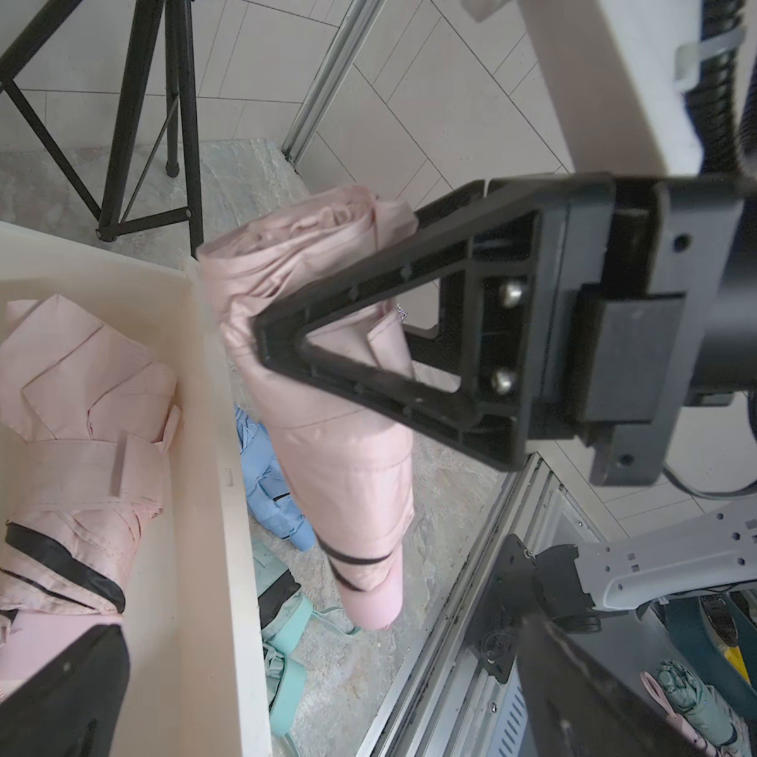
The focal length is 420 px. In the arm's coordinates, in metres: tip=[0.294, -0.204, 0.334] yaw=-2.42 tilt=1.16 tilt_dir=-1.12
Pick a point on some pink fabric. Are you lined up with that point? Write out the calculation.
Pink fabric: pixel (79, 387)
Going straight down, the gripper lands at: (149, 680)
Error right in the picture: about -0.071 m
Error up in the picture: about 0.109 m
Picture right, in the arm's axes = (cos(yaw), sin(yaw)) = (cos(-2.42), sin(-2.42)) = (-0.751, -0.661)
Picture up, in the arm's axes = (-sin(yaw), cos(yaw)) = (0.661, -0.751)
Move = error right * picture right + error up * picture up = -0.071 * (-0.751, -0.661) + 0.109 * (0.661, -0.751) = (0.125, -0.035) m
New position = tip + move = (0.294, -0.204) + (0.125, -0.035) = (0.419, -0.239) m
Length of the move = sqrt(0.125^2 + (-0.035)^2) = 0.130 m
Lined up (within 0.02 m)? 0.130 >= 0.02, so no
